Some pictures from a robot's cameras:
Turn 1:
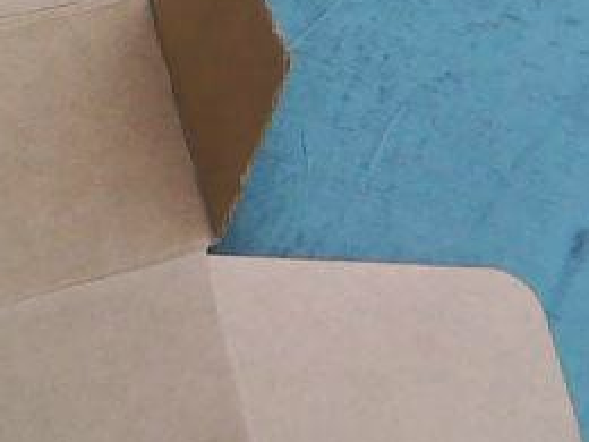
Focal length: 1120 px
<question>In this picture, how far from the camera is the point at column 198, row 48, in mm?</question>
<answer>around 333 millimeters</answer>
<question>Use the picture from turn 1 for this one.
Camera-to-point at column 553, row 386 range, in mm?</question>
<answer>around 376 millimeters</answer>
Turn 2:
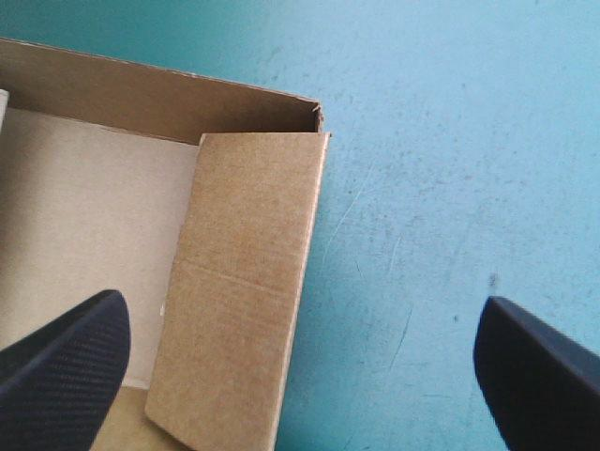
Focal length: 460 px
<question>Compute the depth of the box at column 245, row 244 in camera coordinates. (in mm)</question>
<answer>around 238 millimeters</answer>
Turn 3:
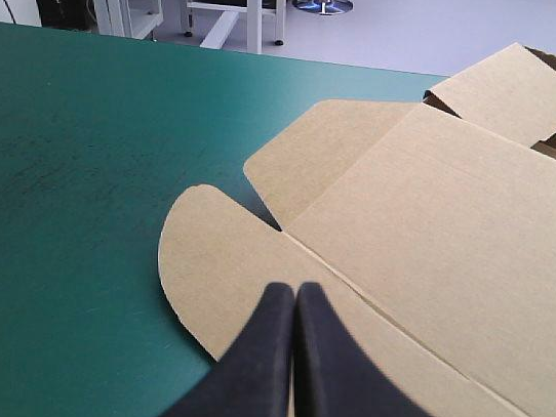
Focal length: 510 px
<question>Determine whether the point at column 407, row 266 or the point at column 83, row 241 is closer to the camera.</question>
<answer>the point at column 407, row 266</answer>
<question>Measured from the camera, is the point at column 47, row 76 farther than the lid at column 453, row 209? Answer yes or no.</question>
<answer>yes</answer>
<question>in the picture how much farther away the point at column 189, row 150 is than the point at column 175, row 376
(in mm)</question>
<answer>around 216 millimeters</answer>
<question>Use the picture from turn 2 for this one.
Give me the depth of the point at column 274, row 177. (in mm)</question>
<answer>around 232 millimeters</answer>
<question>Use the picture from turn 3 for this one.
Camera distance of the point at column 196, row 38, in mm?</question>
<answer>around 2761 millimeters</answer>
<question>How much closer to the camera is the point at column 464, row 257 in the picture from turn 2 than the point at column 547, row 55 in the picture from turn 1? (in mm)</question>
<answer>56 millimeters</answer>
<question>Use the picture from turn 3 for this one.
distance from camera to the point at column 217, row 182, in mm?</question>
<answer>around 508 millimeters</answer>
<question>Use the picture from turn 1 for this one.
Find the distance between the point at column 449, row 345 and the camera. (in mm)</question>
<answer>around 375 millimeters</answer>
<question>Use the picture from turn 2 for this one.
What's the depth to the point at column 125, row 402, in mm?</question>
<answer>around 300 millimeters</answer>
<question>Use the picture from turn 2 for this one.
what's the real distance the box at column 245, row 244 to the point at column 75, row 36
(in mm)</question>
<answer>around 244 millimeters</answer>
